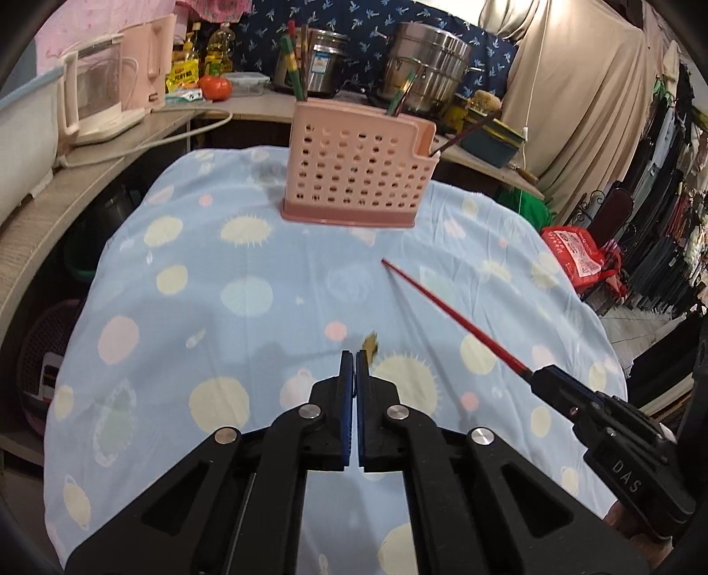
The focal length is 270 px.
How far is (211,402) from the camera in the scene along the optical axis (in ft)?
0.54

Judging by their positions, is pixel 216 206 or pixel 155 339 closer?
pixel 155 339

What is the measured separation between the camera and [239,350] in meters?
0.20

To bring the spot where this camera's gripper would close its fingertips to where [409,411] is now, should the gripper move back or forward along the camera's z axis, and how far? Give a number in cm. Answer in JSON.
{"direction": "back", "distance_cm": 5.4}

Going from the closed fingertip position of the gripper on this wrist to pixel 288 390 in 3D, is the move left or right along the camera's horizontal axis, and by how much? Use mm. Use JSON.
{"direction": "left", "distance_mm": 49}

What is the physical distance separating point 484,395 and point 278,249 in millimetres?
256

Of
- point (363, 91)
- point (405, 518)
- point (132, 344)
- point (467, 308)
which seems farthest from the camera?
point (363, 91)

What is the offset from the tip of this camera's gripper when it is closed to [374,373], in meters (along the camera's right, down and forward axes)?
(0.017, 0.036, 0.086)

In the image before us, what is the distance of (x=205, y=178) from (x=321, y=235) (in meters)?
0.20

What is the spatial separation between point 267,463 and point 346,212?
12.14 inches

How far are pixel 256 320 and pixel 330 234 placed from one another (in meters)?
0.14

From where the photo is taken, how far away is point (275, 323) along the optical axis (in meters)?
0.23

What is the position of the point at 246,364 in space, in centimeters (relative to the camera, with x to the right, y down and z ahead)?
(-8.4, 6.0, 19.4)

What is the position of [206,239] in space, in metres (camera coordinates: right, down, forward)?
(-0.164, -0.053, 0.266)

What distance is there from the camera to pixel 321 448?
0.07m

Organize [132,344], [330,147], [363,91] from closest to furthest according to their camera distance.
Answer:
[132,344]
[330,147]
[363,91]

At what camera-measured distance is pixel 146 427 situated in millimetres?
133

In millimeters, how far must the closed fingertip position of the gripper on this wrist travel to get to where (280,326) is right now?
113

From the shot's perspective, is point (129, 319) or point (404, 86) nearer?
point (129, 319)

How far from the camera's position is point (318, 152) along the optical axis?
0.27 metres

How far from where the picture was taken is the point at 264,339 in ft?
0.70

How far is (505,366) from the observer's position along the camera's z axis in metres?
0.25

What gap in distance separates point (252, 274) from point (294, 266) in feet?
0.15

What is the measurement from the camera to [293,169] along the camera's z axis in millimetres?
282

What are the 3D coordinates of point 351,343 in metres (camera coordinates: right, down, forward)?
(-0.003, 0.048, 0.231)

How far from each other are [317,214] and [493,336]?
253 millimetres

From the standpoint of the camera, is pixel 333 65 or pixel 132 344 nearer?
pixel 132 344
